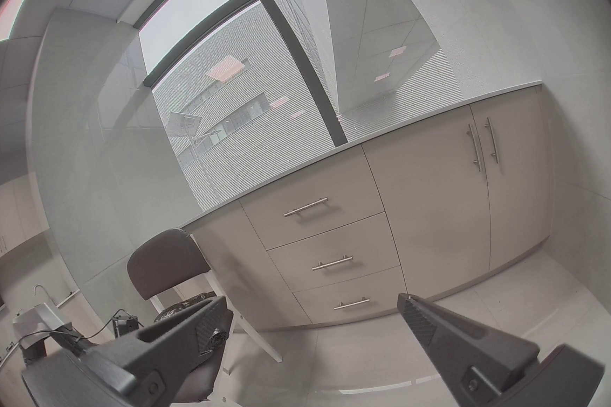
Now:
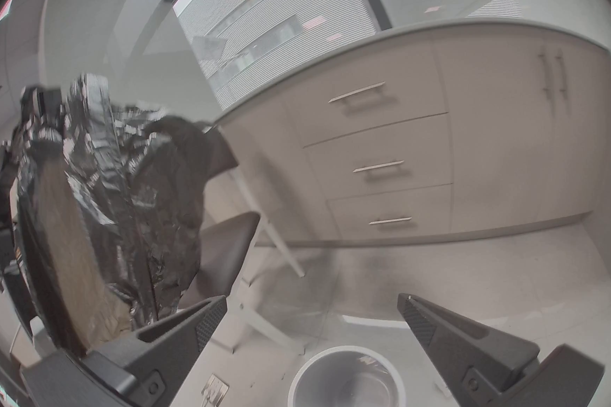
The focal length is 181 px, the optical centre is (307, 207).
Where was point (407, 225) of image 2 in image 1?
[369, 304]
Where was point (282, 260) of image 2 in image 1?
[258, 348]
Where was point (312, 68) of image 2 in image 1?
[268, 186]
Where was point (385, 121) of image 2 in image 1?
[333, 226]
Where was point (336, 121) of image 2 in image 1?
[292, 229]
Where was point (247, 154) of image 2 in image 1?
[217, 253]
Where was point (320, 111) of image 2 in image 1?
[278, 221]
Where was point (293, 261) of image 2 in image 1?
[269, 348]
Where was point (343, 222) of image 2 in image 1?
[311, 308]
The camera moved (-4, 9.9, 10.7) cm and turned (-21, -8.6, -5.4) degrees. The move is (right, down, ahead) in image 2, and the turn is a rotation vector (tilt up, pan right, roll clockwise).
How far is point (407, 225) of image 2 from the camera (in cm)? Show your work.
Match in image 1: (369, 304)
Lens distortion: too large to triangulate
Depth by eye ≈ 63.6 cm
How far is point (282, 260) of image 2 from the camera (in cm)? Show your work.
Match in image 1: (258, 348)
Lens distortion: too large to triangulate
Depth by eye ≈ 102.1 cm
